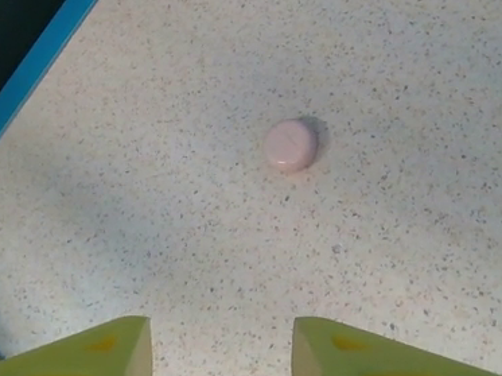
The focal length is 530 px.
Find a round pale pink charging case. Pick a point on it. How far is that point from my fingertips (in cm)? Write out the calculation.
Where the fingertips would meet: at (221, 341), depth ≈ 9.3 cm
Round pale pink charging case: at (291, 144), depth ≈ 46.7 cm
Forward = object depth - fingertip depth = 46.7 - 9.3 = 37.4 cm
Right of the fingertips ≈ 6.8 cm
Down from the fingertips ≈ -3.5 cm
Total distance = √(forward² + right² + down²) = √(37.4² + 6.8² + (-3.5)²) = 38.2 cm
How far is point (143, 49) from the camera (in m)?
0.631
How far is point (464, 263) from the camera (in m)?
0.385
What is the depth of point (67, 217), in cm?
58.2
